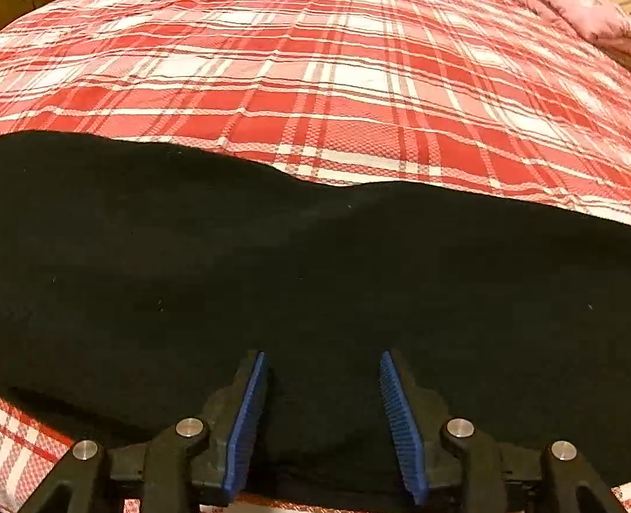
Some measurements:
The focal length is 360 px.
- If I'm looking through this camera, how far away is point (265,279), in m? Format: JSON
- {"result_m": 0.136}
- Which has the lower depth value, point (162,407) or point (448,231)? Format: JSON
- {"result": "point (162,407)"}
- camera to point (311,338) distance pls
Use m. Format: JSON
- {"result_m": 0.123}
